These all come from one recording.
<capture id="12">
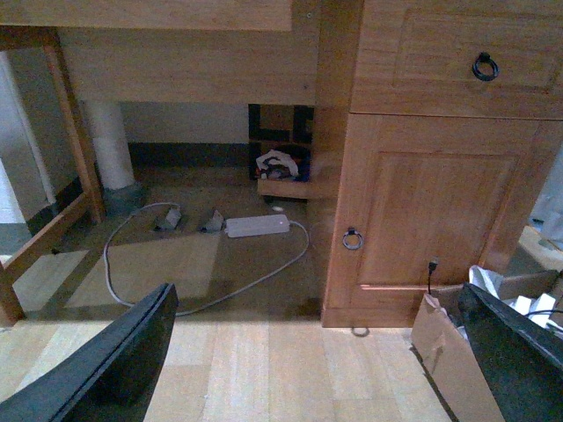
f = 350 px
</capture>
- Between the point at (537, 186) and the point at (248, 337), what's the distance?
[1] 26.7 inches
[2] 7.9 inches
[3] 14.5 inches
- [1] 26.7 inches
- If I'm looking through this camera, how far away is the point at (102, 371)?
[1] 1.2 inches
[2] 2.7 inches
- [2] 2.7 inches
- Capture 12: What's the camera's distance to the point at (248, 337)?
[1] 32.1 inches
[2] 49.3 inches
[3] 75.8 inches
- [1] 32.1 inches
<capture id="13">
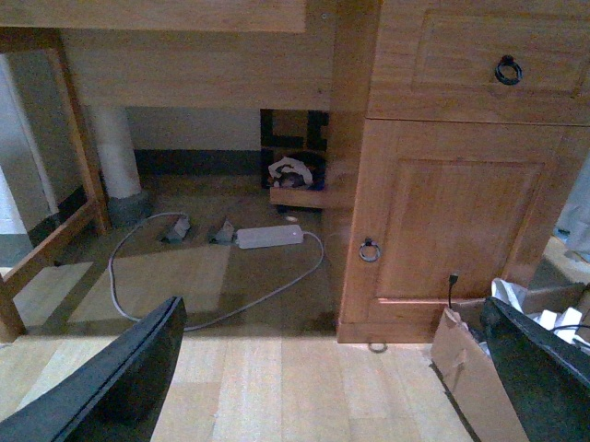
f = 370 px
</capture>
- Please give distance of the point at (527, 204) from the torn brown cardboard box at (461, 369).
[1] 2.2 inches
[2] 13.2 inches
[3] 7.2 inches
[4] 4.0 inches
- [2] 13.2 inches
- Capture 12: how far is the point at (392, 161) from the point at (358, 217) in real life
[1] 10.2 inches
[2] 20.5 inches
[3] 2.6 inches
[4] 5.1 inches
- [4] 5.1 inches
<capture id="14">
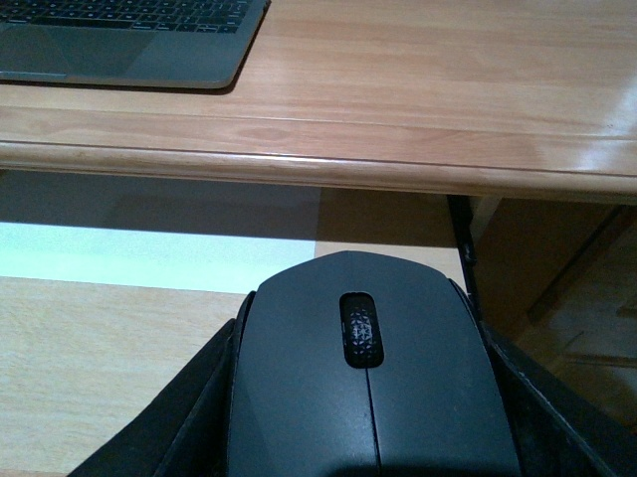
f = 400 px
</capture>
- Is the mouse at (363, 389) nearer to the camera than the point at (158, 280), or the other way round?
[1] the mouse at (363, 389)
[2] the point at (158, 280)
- [1] the mouse at (363, 389)
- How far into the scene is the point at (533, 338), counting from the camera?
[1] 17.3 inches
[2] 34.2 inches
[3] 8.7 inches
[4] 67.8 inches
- [1] 17.3 inches
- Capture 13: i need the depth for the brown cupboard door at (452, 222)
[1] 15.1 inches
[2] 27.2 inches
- [2] 27.2 inches
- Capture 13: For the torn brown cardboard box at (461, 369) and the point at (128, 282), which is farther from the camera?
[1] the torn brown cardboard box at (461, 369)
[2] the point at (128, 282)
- [2] the point at (128, 282)
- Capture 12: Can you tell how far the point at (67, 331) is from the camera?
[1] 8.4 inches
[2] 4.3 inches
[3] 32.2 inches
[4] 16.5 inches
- [3] 32.2 inches
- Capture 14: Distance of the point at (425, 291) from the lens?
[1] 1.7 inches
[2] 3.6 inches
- [2] 3.6 inches
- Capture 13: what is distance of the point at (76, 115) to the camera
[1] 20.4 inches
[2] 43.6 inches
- [2] 43.6 inches
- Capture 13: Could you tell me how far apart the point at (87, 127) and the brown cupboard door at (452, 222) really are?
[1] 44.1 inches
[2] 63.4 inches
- [1] 44.1 inches
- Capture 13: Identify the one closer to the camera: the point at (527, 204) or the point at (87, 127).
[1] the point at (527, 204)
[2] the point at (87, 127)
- [1] the point at (527, 204)
